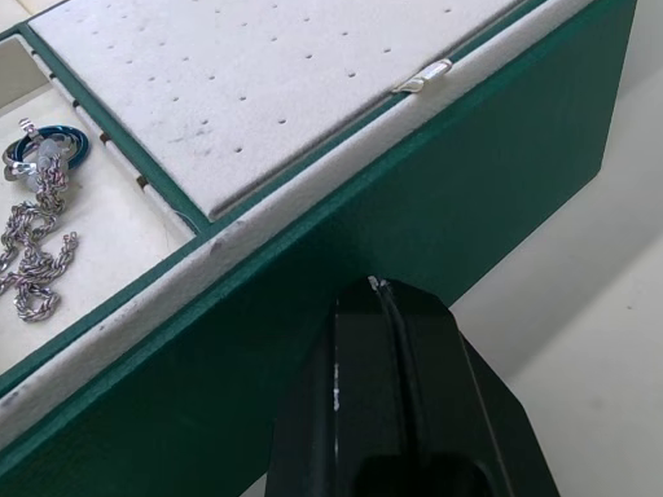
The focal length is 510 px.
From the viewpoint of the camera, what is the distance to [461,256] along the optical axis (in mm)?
121

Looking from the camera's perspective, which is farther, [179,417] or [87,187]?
[87,187]

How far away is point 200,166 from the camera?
97 millimetres

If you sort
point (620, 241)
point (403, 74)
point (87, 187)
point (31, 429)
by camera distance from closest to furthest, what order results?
point (31, 429) < point (403, 74) < point (620, 241) < point (87, 187)

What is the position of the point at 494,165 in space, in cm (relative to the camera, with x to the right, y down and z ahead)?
(3.5, -1.8, 10.9)

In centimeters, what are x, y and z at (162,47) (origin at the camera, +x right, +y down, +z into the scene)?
(-4.7, -5.5, 13.9)

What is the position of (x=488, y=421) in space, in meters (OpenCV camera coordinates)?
(0.019, 0.021, 0.061)

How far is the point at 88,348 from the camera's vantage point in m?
0.073

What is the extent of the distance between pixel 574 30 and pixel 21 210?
16.5 cm

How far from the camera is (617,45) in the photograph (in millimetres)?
113

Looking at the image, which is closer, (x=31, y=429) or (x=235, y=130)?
(x=31, y=429)

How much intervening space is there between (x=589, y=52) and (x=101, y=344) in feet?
0.368

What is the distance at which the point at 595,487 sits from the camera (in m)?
0.099

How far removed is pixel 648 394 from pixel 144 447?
10.3cm

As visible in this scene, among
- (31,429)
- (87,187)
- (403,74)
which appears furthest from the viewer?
(87,187)

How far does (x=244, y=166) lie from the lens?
0.305 ft

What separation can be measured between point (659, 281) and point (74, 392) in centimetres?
12.9

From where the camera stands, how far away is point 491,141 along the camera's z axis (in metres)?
0.104

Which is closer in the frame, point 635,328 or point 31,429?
point 31,429

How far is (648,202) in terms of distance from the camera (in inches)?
5.31

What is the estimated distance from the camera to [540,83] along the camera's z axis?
104 mm

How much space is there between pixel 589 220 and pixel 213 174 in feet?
0.334

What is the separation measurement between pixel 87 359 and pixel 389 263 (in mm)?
57
